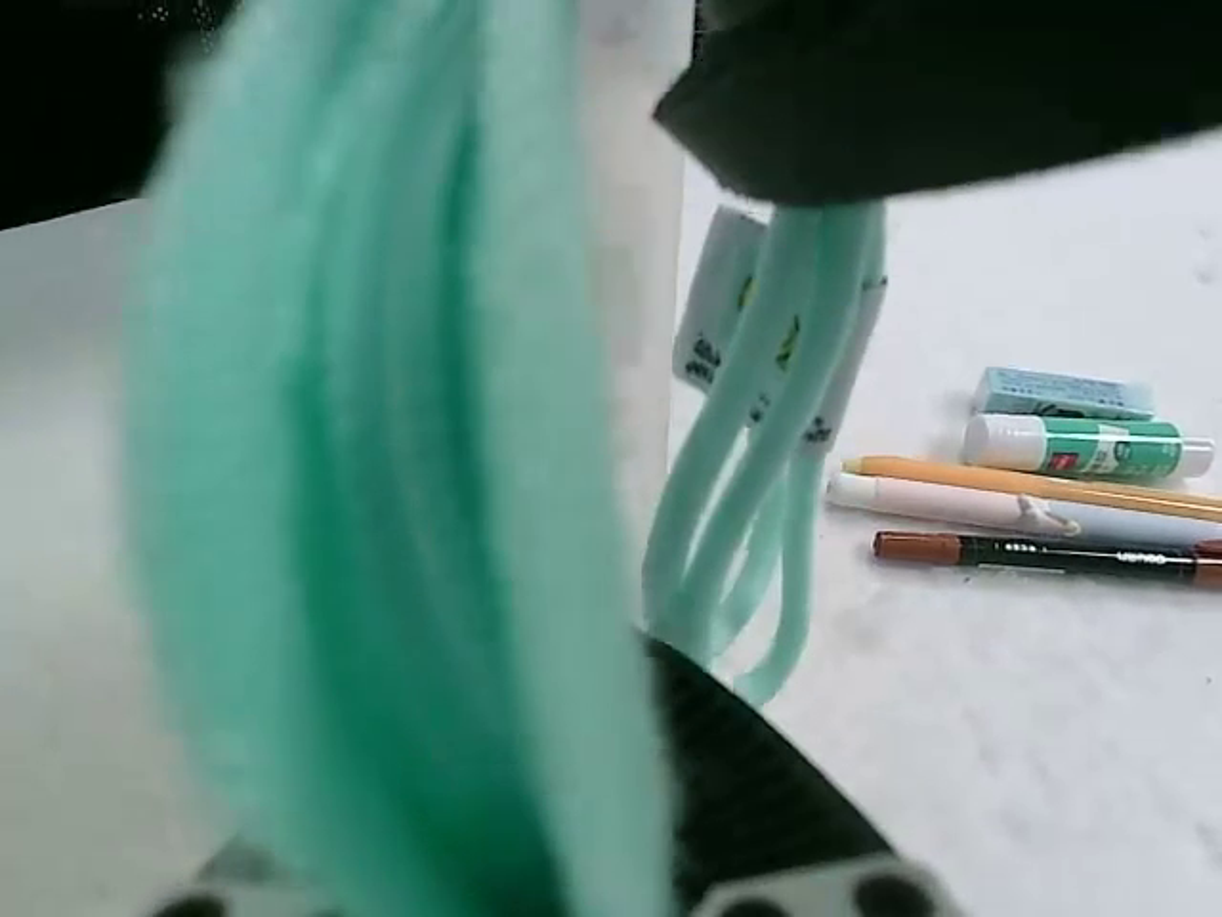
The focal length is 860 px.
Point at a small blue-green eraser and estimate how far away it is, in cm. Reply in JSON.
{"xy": [1060, 394], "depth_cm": 31.7}
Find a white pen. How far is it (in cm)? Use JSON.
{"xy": [925, 501], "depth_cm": 28.9}
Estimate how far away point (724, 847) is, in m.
0.106
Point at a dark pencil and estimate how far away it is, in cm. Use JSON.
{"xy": [1072, 554], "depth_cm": 27.3}
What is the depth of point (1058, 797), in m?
0.230
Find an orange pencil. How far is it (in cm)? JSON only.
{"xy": [1091, 493], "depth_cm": 28.8}
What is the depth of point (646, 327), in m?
0.361
